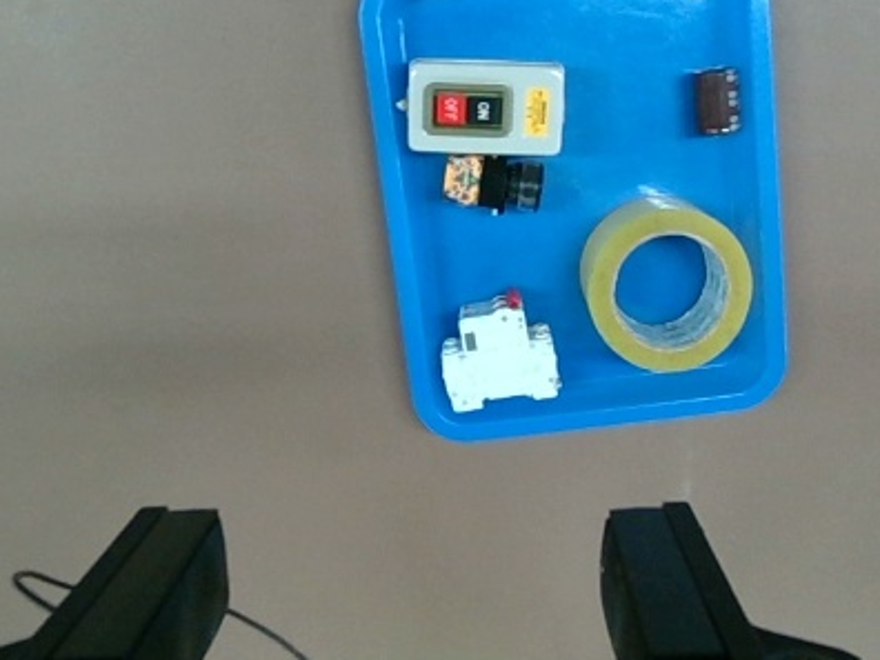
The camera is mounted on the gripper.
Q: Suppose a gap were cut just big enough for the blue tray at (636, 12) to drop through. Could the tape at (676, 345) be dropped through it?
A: Yes.
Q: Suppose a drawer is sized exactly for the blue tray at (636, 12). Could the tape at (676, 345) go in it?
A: Yes.
